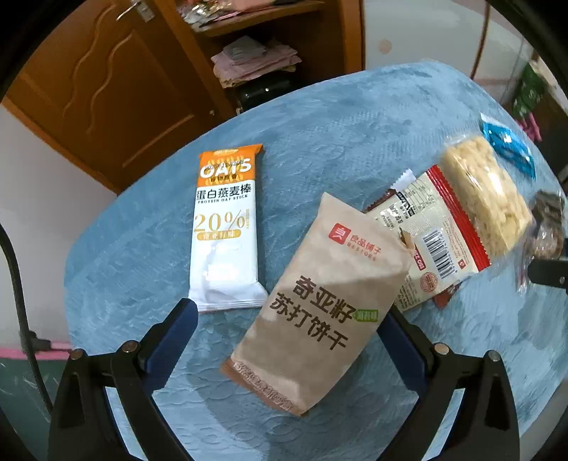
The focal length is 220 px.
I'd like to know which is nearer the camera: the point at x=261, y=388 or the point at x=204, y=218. the point at x=261, y=388
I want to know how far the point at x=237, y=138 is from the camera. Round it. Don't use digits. eighteen centimetres
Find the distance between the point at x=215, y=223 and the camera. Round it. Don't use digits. thirteen centimetres
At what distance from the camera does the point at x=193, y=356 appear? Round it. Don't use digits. thirteen centimetres
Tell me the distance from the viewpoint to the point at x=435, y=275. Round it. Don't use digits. nine centimetres
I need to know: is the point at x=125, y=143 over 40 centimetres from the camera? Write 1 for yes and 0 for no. 1
